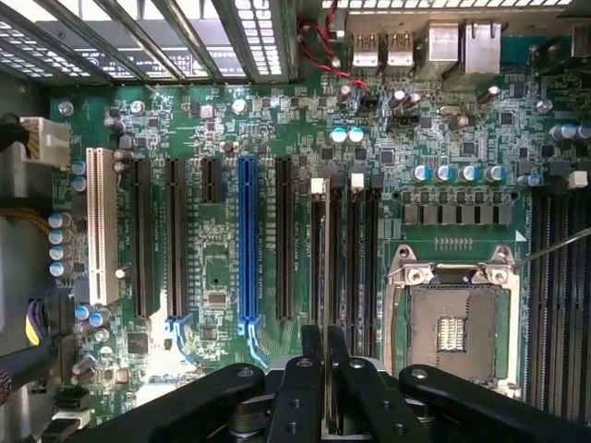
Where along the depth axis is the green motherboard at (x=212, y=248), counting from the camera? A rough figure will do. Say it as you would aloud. Eight inches.
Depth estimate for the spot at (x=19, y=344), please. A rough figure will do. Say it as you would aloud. Eight inches.
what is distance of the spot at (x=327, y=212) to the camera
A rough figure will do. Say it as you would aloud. Eight inches.
